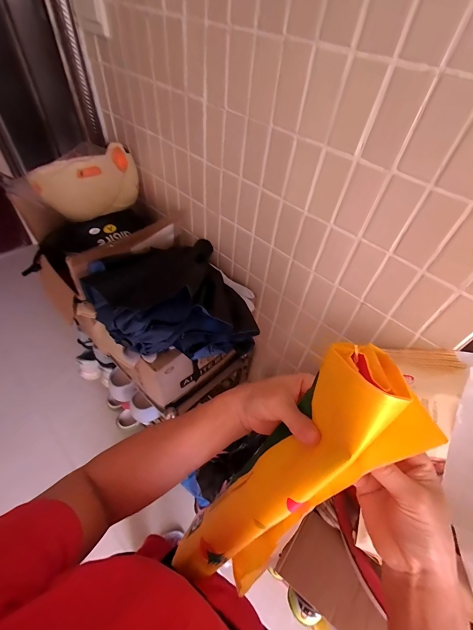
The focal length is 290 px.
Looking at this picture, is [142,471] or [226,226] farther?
[226,226]

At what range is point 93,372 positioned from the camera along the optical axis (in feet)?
3.514

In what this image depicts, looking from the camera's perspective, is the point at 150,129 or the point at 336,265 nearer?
the point at 336,265

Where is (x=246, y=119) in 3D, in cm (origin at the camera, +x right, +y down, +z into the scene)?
(1.6, -31.8, 46.4)

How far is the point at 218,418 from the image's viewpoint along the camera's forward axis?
33.6cm

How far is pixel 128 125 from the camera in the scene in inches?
26.18

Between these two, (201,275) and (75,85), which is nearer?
(201,275)

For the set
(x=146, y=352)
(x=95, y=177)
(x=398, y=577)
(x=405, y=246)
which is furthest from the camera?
(x=95, y=177)

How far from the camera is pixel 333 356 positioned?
0.227 metres

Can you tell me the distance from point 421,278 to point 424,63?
24.1 cm

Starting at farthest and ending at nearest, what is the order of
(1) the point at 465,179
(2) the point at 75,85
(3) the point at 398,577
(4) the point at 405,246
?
(2) the point at 75,85
(4) the point at 405,246
(1) the point at 465,179
(3) the point at 398,577

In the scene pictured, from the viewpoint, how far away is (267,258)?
0.590m

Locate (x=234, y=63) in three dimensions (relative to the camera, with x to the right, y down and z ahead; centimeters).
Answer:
(-0.2, -37.7, 42.8)

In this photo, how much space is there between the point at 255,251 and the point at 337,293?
7.54 inches

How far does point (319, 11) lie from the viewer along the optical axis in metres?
0.328

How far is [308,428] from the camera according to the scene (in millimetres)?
260

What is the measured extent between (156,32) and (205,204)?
28.8 cm

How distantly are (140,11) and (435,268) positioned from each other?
641mm

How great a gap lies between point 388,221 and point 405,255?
2.13 inches

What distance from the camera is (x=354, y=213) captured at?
16.51 inches

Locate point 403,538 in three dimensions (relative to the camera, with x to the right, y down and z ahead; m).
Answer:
(0.130, 0.175, 0.223)

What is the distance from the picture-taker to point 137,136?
0.668m

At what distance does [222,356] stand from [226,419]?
387 millimetres
